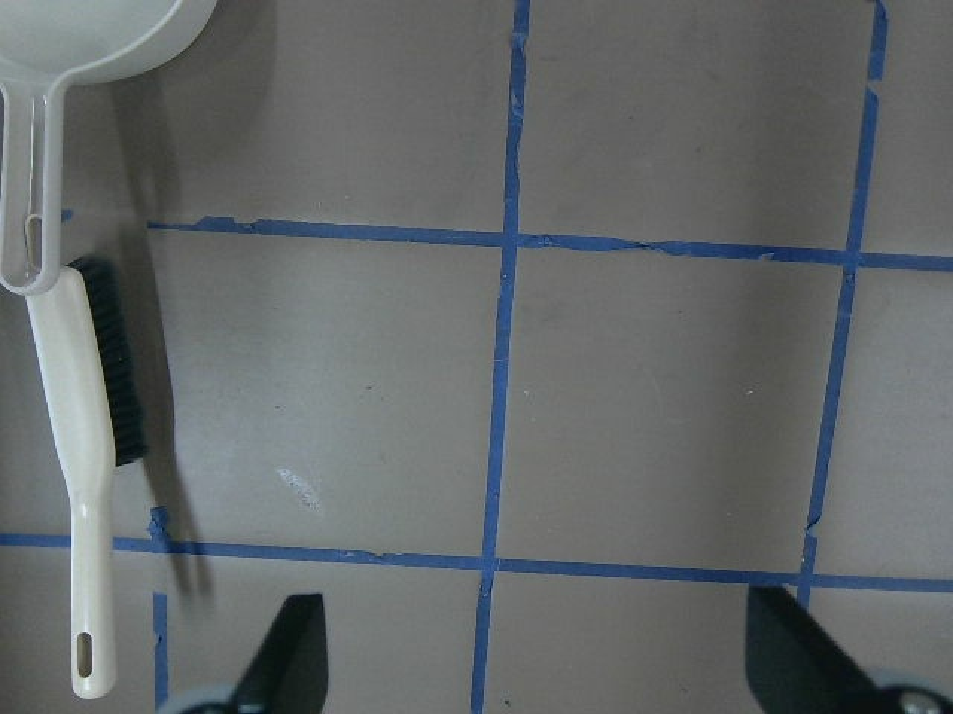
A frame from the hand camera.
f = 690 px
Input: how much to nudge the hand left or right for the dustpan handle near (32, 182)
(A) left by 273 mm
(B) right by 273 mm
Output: A
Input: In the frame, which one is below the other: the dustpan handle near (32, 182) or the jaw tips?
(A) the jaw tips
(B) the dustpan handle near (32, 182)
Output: A
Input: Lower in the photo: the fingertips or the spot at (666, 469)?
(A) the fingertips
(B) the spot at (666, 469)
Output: A
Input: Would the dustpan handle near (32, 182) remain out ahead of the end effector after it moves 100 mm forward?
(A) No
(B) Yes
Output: B
